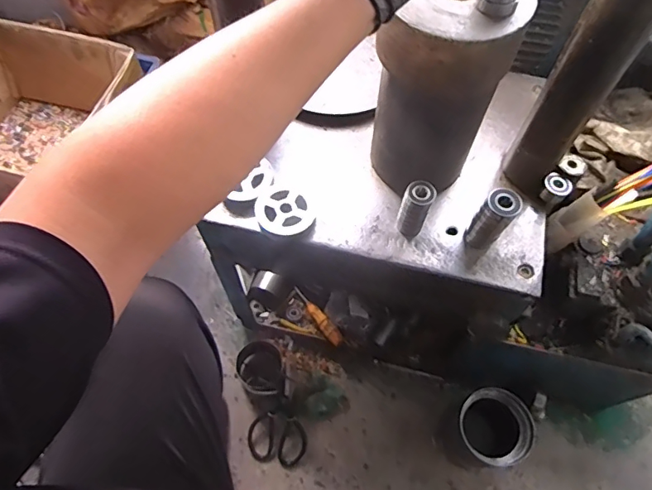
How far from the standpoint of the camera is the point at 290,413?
940mm

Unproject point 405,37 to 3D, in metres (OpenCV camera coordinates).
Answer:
(0.076, -0.196, 0.449)

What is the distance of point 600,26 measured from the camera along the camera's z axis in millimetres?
449

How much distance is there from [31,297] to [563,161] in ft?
2.092

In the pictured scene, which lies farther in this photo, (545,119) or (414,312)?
(414,312)

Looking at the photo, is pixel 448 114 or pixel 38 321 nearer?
pixel 38 321

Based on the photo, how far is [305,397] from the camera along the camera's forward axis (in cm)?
94.0

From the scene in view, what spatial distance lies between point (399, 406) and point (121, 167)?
0.835 meters

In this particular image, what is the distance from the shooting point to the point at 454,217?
0.645 meters

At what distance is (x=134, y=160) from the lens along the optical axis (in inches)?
10.84

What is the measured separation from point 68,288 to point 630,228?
786 mm

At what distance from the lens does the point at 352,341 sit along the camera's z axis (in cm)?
98.9

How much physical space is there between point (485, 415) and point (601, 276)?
39.1 centimetres

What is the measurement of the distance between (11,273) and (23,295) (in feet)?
0.050

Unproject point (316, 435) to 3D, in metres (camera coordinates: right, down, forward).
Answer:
(-0.019, 0.375, 0.931)

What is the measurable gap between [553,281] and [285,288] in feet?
1.756

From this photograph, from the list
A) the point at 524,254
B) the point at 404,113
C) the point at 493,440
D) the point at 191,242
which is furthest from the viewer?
the point at 191,242

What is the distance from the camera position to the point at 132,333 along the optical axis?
508 millimetres

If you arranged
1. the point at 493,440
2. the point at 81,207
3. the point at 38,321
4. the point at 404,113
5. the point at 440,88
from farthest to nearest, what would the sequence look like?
the point at 493,440 > the point at 404,113 > the point at 440,88 > the point at 81,207 > the point at 38,321

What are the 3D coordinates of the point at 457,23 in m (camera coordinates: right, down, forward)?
(0.122, -0.205, 0.439)

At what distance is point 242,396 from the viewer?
0.966 m

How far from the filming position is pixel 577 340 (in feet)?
2.484

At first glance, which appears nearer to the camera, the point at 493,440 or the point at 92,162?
the point at 92,162
